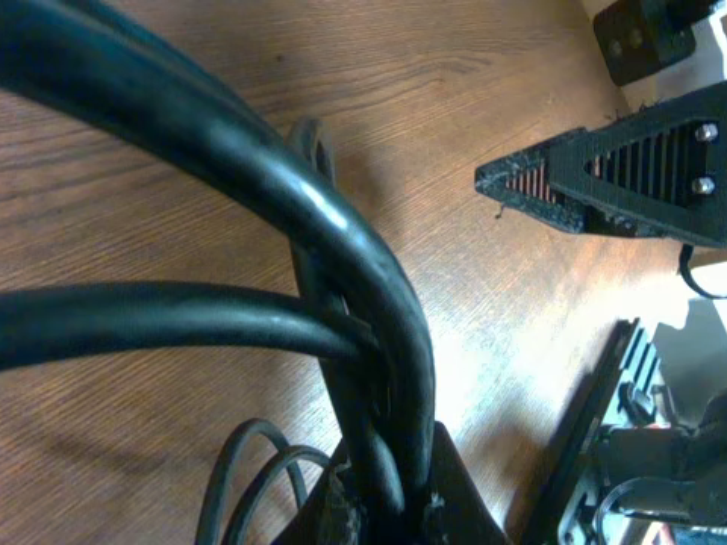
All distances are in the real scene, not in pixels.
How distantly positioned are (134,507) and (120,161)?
0.154m

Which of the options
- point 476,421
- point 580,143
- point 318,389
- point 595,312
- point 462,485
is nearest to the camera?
point 462,485

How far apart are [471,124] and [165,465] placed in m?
0.360

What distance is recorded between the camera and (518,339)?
1.321 ft

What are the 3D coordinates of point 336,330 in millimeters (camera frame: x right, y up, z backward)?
(-3, -8, -67)

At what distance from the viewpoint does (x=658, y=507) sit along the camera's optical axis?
1.131 ft

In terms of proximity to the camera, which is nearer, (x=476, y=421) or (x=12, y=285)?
(x=12, y=285)

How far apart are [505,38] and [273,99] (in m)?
0.339

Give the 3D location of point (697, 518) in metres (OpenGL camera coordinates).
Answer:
(0.233, -0.172, -0.320)

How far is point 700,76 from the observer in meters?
0.234

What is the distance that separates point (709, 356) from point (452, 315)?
2516 mm

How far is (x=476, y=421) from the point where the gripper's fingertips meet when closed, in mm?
272

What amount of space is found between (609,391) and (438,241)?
0.224 metres

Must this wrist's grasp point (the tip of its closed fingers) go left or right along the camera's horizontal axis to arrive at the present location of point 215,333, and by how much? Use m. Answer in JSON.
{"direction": "left", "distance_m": 0.024}

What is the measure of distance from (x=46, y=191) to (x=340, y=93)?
19.5cm

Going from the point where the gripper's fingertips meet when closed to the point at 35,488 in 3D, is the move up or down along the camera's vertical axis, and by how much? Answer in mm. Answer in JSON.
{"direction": "down", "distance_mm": 46}

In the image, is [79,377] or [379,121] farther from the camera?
[379,121]

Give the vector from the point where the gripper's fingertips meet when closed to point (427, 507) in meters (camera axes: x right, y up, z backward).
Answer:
(0.003, -0.003, 0.019)

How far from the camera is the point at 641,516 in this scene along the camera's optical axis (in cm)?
36.3

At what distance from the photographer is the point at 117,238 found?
0.232 metres

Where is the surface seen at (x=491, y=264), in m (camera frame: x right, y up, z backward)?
(0.108, 0.007, -0.405)

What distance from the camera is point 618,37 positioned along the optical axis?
0.255 m

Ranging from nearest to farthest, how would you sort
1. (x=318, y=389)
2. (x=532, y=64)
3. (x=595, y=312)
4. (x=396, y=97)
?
(x=318, y=389)
(x=396, y=97)
(x=595, y=312)
(x=532, y=64)

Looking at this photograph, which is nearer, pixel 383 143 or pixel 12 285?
pixel 12 285

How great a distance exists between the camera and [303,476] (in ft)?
0.828

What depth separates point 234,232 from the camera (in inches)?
10.53

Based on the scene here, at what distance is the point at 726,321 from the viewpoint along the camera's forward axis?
2.191 meters
